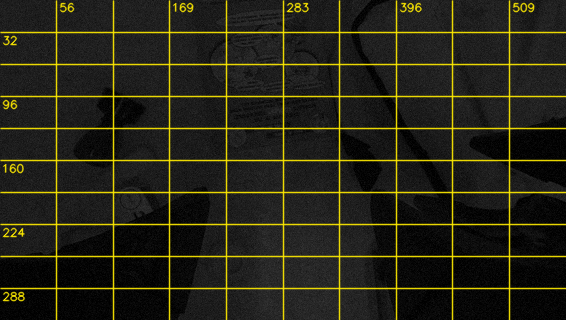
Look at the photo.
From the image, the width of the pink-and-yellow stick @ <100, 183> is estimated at 2.4 cm.
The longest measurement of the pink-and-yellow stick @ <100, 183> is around 12.6 cm.
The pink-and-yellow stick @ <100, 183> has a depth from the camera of 29.2 cm.
